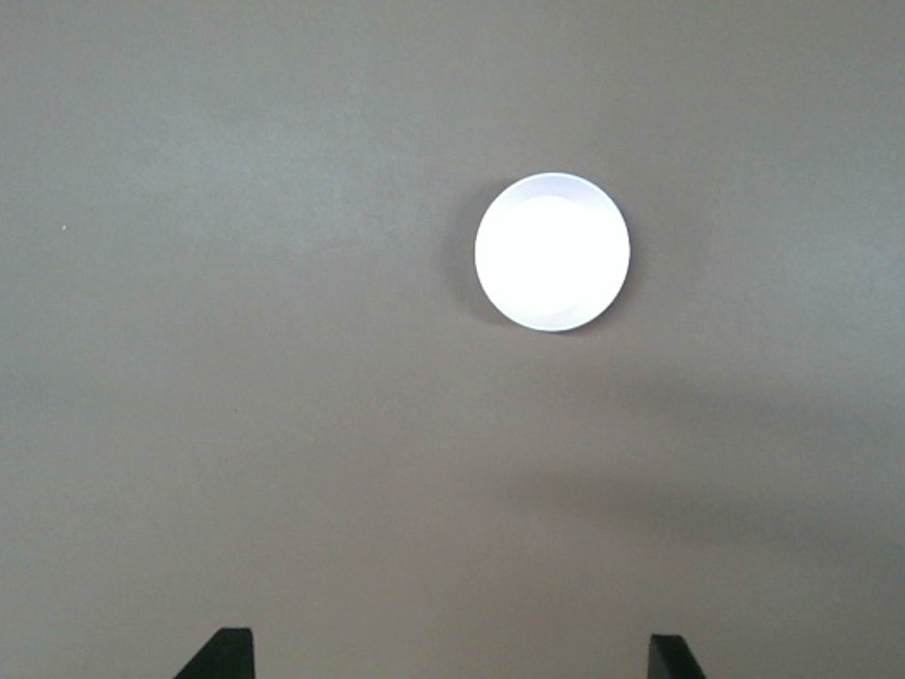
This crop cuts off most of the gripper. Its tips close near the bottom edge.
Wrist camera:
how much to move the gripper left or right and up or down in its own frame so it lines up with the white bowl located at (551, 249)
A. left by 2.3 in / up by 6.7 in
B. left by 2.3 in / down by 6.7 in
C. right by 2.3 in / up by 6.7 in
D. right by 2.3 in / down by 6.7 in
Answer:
C
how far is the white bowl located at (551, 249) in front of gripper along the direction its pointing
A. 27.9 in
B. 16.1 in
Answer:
B
